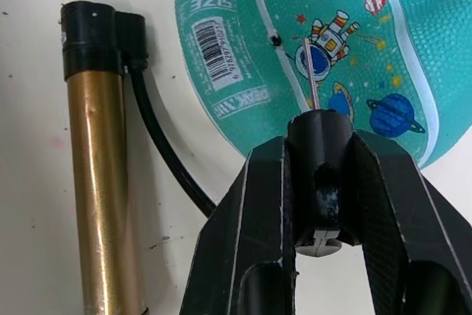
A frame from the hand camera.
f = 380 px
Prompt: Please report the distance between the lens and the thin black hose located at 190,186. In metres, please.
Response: Around 0.215 metres.

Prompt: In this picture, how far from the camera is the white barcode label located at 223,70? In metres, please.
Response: I'd estimate 0.171 metres.

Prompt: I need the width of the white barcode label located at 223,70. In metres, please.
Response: Around 0.014 metres, I'd say.

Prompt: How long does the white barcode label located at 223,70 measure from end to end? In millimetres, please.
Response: I make the white barcode label located at 223,70 about 32 millimetres.

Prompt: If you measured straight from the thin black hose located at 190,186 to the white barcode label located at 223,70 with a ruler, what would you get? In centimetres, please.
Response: Best guess: 7.8 centimetres.

